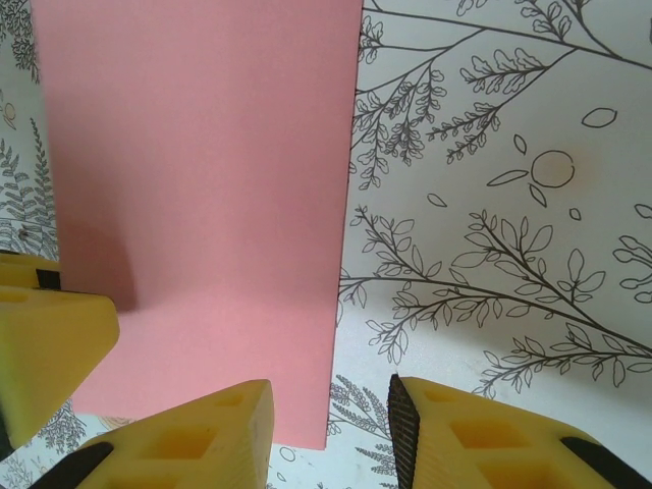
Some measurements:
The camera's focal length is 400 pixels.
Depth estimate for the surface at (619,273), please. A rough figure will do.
4 inches

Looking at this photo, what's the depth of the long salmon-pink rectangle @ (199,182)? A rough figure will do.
5 inches

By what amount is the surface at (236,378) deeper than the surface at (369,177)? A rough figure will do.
1 inch

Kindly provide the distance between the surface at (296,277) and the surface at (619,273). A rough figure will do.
3 inches

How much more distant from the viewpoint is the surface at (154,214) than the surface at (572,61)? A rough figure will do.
2 inches

